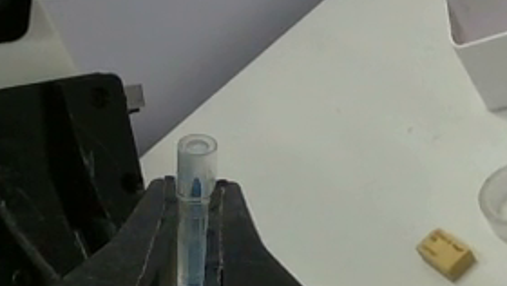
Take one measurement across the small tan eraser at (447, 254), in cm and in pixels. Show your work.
Real size: about 3.4 cm
Opposite edges: (429, 236), (464, 271)
Apparent size = sqrt((464 - 429)^2 + (271 - 236)^2) = 49 px
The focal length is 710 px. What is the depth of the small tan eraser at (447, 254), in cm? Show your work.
Distance = focal length * real size / apparent size = 710 * 3.4 / 49 = 49.3 cm
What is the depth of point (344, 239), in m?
0.539
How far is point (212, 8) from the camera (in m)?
0.817
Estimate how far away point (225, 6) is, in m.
0.822
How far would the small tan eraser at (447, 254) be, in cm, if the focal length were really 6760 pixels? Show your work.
Distance = focal length * real size / apparent size = 6760 * 3.4 / 49 = 469.1 cm
